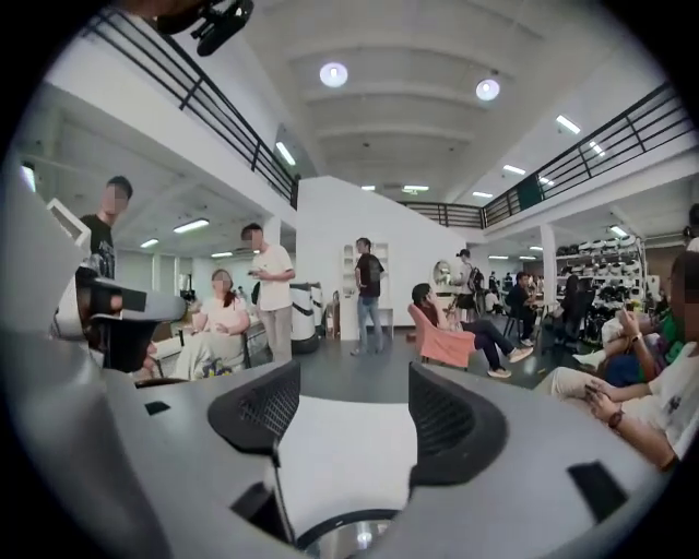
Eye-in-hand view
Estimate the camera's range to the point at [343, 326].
About 309cm.
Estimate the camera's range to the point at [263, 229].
About 292cm.
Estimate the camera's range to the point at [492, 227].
About 437cm.
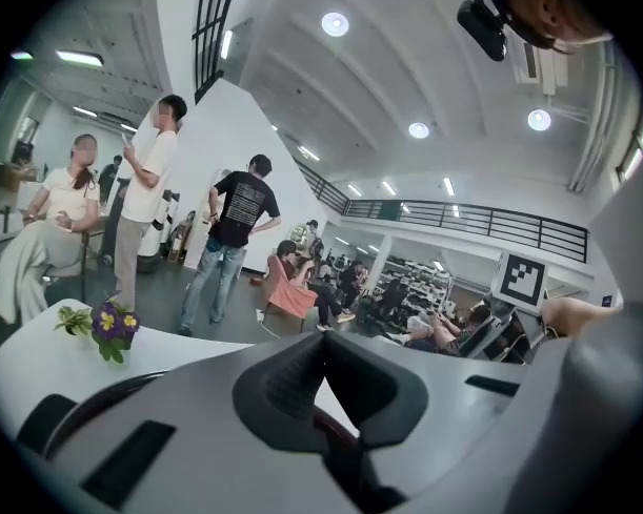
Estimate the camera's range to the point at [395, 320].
About 397cm.
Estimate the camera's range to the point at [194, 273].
About 220cm.
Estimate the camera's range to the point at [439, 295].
About 344cm.
